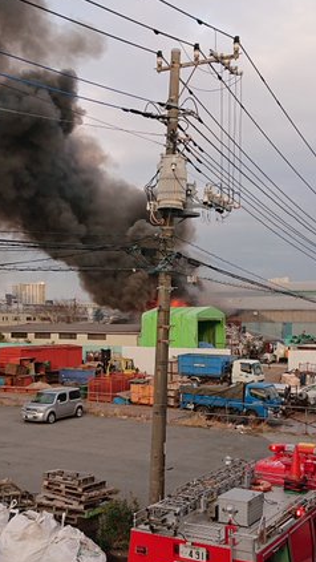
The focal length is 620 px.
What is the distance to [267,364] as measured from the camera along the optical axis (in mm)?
45214

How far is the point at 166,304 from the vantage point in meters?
10.00

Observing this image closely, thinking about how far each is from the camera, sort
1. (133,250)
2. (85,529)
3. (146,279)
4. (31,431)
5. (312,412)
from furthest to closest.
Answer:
1. (146,279)
2. (312,412)
3. (31,431)
4. (133,250)
5. (85,529)

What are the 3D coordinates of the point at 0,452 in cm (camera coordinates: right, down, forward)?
(-470, 511, 1800)

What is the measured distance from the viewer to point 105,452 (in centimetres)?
1834

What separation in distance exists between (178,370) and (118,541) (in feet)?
70.5

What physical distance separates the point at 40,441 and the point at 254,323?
174 feet

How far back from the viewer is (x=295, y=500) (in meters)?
7.33

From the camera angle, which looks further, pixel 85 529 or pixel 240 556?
pixel 85 529

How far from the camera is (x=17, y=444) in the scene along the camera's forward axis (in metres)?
19.3

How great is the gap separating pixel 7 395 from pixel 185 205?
23.8m

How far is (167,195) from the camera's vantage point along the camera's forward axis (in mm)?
10323

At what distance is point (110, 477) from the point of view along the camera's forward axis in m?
15.1

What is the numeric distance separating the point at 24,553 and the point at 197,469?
9.18 meters

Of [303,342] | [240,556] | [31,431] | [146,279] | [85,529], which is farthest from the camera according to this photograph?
[303,342]

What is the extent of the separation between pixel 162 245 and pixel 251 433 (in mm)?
14336

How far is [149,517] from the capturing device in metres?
6.39

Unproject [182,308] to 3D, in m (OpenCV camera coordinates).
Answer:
(1.62, 1.87, 41.13)

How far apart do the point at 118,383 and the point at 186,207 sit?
20864 mm

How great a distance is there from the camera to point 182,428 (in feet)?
76.7

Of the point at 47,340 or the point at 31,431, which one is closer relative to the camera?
the point at 31,431

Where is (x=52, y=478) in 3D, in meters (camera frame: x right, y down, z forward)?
(-1.74, 3.25, 9.90)

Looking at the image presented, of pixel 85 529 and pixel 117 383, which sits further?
pixel 117 383
